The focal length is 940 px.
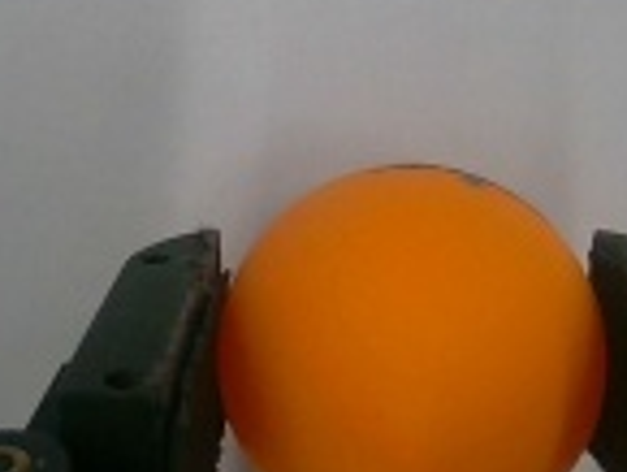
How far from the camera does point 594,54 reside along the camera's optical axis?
123mm

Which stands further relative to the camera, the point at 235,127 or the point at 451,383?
the point at 235,127

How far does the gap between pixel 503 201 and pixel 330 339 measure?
0.02m

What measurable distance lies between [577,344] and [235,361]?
0.03 m

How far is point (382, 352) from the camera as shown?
7.5 centimetres

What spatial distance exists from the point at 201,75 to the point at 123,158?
1.5 centimetres

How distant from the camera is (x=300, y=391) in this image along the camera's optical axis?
0.08 m

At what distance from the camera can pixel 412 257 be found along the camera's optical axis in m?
0.08

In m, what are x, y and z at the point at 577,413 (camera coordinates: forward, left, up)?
(0.081, -0.023, -0.015)

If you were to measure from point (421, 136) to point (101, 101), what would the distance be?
43 millimetres

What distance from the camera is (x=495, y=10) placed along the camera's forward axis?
12.3 cm

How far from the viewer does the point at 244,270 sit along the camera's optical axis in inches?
3.40

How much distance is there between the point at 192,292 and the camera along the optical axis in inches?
3.30

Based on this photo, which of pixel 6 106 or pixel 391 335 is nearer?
pixel 391 335

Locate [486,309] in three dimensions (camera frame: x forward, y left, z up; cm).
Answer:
(7.6, -1.4, -0.6)

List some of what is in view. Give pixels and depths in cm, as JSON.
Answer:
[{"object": "orange ball", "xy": [412, 361], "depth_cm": 7.4}]

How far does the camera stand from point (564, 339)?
79 millimetres
